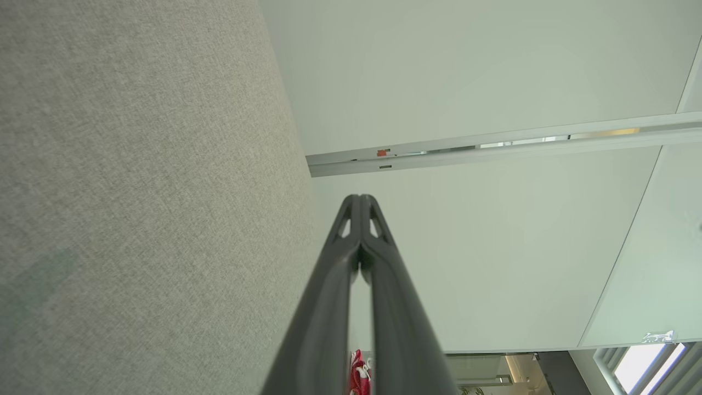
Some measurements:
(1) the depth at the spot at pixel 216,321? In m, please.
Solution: That's 0.20 m.
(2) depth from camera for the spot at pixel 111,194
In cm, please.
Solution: 14 cm.
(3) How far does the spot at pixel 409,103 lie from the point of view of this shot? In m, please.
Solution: Looks like 0.69 m.
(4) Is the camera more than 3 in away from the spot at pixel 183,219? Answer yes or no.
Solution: yes
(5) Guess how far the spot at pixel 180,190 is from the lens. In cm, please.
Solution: That's 18 cm.
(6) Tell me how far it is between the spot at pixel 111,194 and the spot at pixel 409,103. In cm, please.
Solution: About 66 cm, straight-line.
